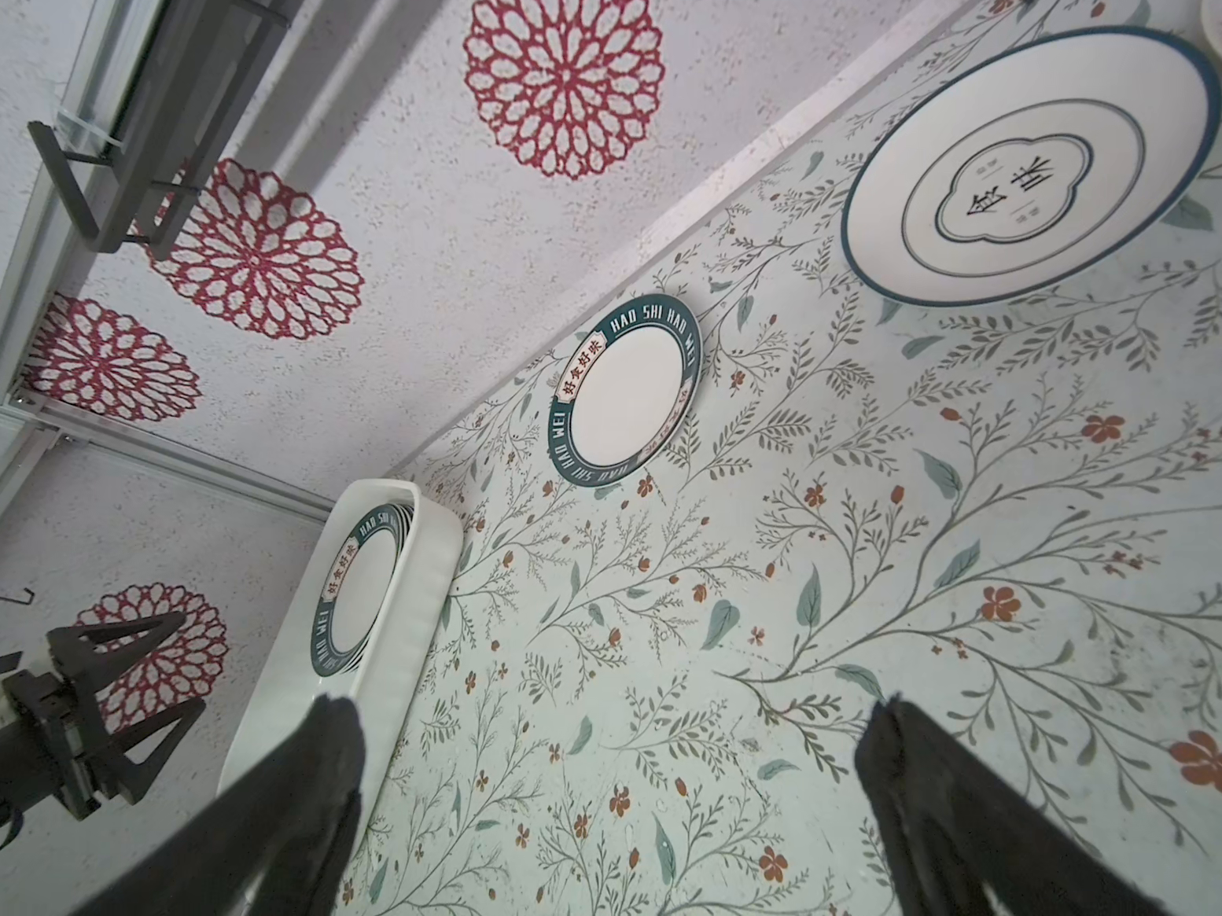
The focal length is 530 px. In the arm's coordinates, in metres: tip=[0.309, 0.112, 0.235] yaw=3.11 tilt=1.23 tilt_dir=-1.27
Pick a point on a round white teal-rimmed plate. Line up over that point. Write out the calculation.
Round white teal-rimmed plate: at (1046, 157)
Going straight down, the gripper lands at: (967, 792)
Gap right in the image ≈ 0.150 m
Gap up in the image ≈ 0.285 m
Image right, in the arm's axes = (cos(yaw), sin(yaw)) = (cos(3.11), sin(3.11)) = (-1.000, 0.032)
Image up, in the arm's axes = (-sin(yaw), cos(yaw)) = (-0.032, -1.000)
Move = gap right × image right + gap up × image up = 0.150 × (-1.000, 0.032) + 0.285 × (-0.032, -1.000) = (-0.159, -0.280) m
New position = tip + move = (0.309, 0.112) + (-0.159, -0.280) = (0.150, -0.168) m
Distance to move = √((-0.159)² + (-0.280)²) = 0.322 m
Lined up before the move (within 0.02 m)? 0.322 ≥ 0.02, so no
